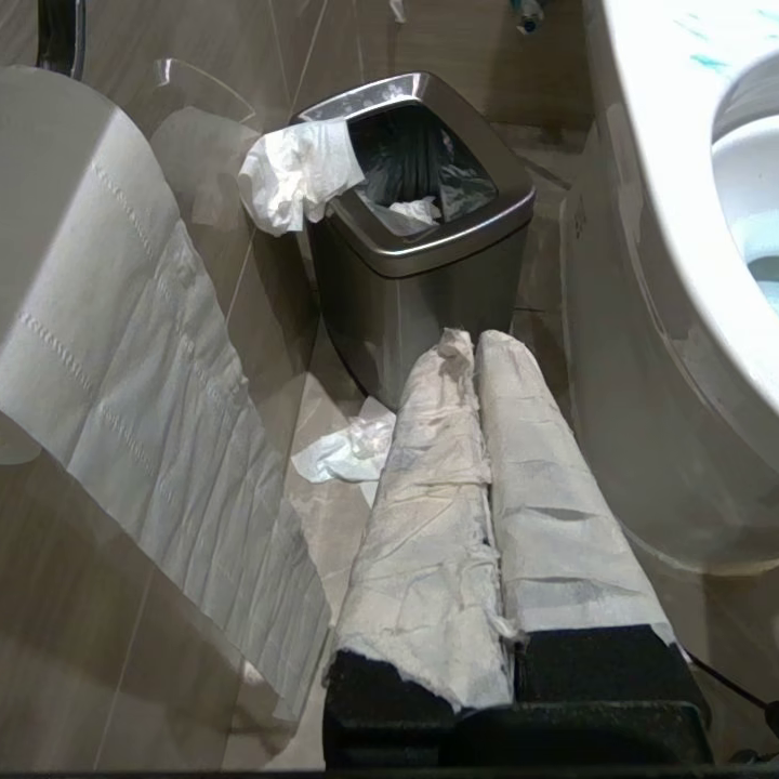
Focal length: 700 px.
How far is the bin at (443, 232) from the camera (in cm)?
65.6
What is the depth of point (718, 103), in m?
0.494
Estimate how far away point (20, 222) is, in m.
0.181
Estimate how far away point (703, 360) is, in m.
0.406
